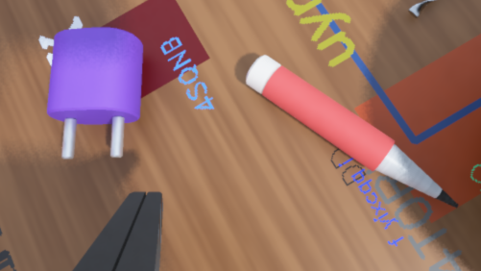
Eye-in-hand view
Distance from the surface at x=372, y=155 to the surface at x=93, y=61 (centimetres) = 10.4
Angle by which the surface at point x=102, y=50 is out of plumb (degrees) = 79
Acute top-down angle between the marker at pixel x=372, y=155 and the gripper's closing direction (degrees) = 37
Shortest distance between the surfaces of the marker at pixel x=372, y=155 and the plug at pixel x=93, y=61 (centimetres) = 4.1
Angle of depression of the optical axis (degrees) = 78
